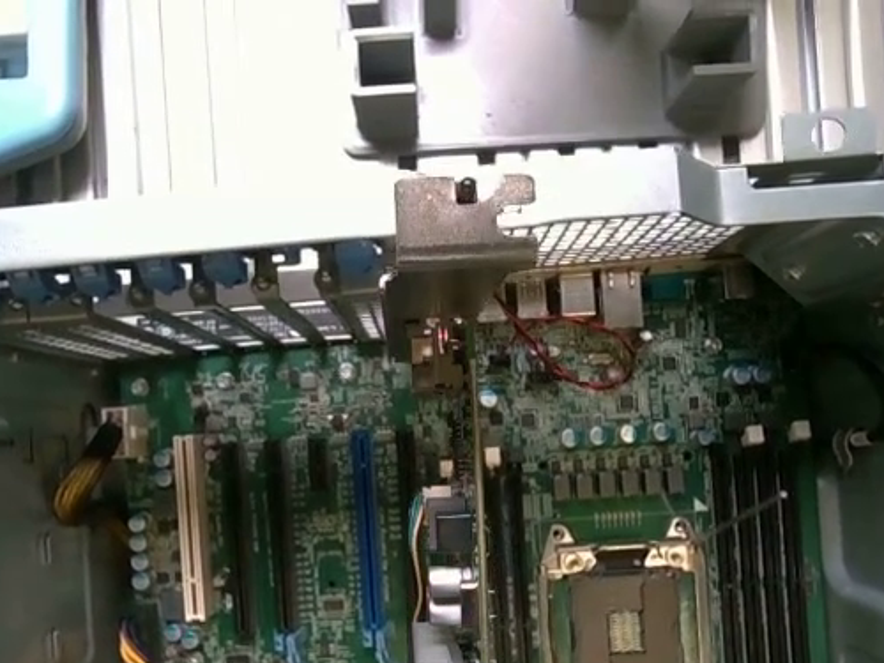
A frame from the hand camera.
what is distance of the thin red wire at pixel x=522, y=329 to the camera 322 millimeters.
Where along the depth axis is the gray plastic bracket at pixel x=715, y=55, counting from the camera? 318 millimeters.
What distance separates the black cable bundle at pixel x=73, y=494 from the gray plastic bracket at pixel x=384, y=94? 215 millimeters.
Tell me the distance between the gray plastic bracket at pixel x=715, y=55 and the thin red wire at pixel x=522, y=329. 155 millimeters.
